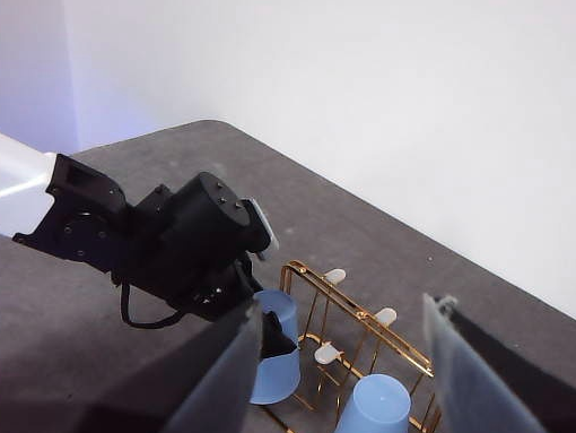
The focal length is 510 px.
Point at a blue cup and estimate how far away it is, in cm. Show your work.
Location: (375, 414)
Endpoints: (343, 412), (408, 420)
Size in pixels = √((408 - 343)² + (420 - 412)²) = 65 px
Physical size ≈ 6.3 cm
Distance = focal length × physical size / size in pixels = 510 × 6.3 / 65 = 49.4 cm
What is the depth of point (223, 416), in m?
0.10
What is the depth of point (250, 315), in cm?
11.5
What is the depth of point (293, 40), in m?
0.99
